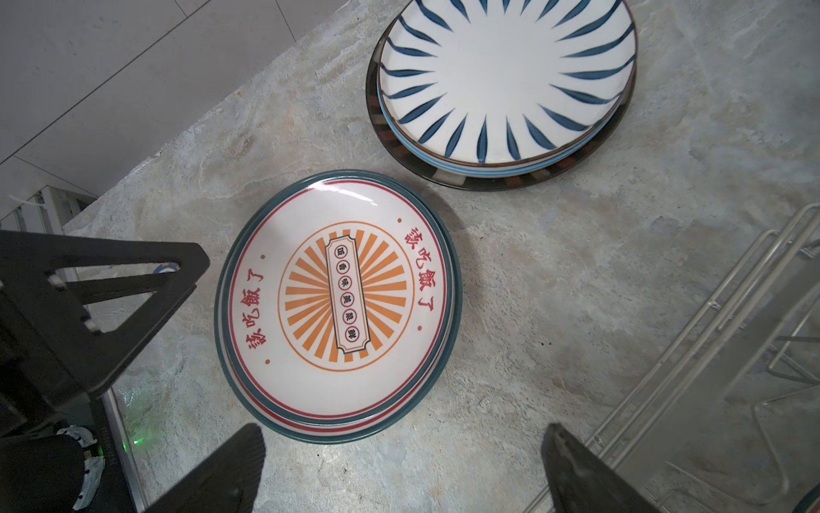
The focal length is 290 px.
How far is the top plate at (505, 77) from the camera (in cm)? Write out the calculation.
Real size ≈ 19.4 cm
Edges: (379, 85), (626, 85)
Size in the image = 626 - 379 = 247 px
Depth = focal length × real size / size in the image = 290 × 19.4 / 247 = 22.8 cm
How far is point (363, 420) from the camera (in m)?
0.200
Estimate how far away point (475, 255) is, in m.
0.242
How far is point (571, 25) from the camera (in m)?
0.240
